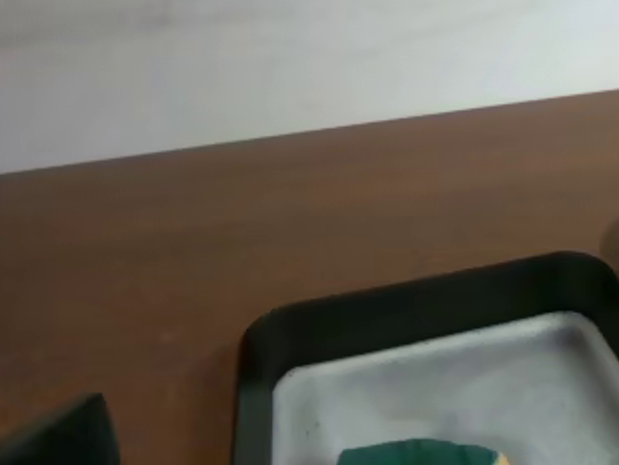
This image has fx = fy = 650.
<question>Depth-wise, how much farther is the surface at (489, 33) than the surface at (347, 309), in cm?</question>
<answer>about 23.4 cm</answer>
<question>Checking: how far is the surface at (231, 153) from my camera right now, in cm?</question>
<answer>about 62.0 cm</answer>
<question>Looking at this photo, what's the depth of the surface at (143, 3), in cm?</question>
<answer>about 58.4 cm</answer>
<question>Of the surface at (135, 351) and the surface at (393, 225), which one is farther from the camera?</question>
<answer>the surface at (393, 225)</answer>
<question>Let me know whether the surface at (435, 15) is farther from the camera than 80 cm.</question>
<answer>no</answer>
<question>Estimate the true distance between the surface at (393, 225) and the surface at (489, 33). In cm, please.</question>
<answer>about 23.7 cm</answer>
